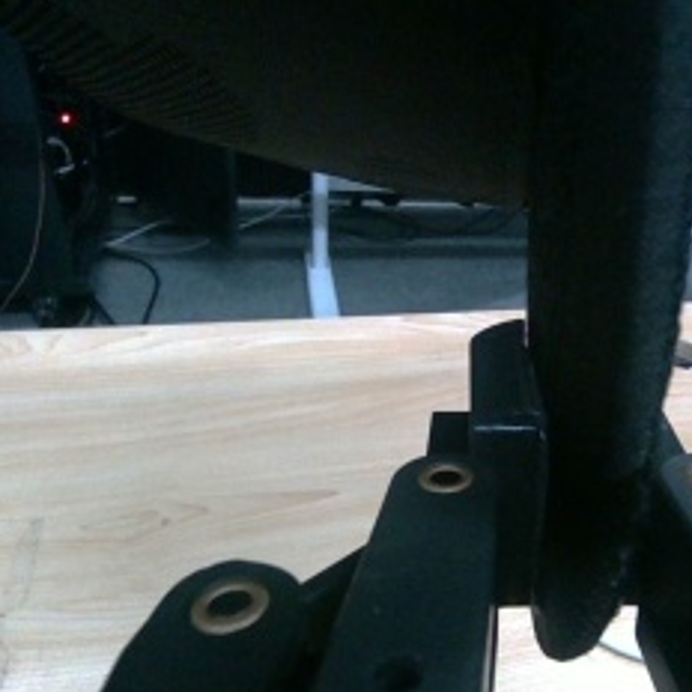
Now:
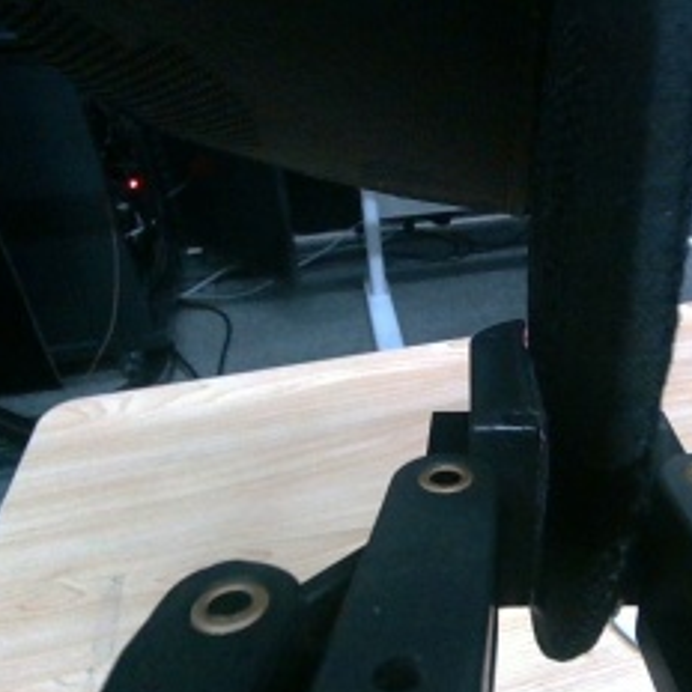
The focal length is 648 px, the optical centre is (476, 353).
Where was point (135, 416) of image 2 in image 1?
[65, 356]
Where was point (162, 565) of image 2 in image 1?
[87, 512]
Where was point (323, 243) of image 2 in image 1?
[266, 208]
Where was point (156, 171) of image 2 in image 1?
[93, 108]
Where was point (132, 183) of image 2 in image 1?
[64, 117]
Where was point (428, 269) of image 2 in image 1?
[372, 248]
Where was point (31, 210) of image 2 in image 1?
out of view
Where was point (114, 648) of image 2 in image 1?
[29, 595]
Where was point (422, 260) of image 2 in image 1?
[366, 239]
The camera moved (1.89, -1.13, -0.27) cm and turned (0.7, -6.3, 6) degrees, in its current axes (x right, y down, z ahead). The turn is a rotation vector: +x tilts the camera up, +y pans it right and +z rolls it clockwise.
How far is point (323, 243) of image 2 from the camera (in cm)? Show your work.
In image 1: (266, 208)
Lens distortion: small
With the camera's turn undone = (266, 208) rotated by (-0.7, 6.3, -6) degrees = (330, 239)
Disparity in x = 330 - 323 = 7 px, too small to triangulate
Depth by eye: about 204.9 cm
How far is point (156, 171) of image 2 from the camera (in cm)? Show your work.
In image 1: (93, 108)
Lens distortion: small
With the camera's turn undone = (93, 108) rotated by (-0.7, 6.3, -6) degrees = (164, 166)
Disparity in x = 164 - 156 = 8 px, too small to triangulate
Depth by eye: about 171.4 cm
